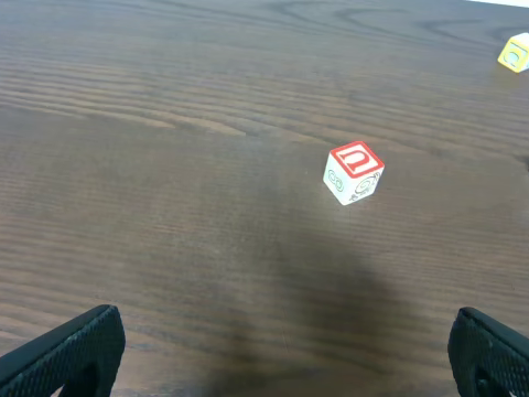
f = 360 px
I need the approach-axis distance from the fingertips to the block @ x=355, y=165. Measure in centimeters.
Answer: 16.6 cm
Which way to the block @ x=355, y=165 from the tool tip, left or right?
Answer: right
